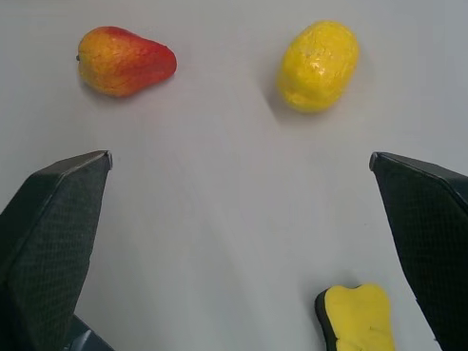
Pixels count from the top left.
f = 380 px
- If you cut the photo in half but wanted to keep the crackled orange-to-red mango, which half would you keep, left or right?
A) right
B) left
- B) left
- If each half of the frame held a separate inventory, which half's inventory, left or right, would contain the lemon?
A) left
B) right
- B) right
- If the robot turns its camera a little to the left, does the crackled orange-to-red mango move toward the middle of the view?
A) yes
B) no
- A) yes
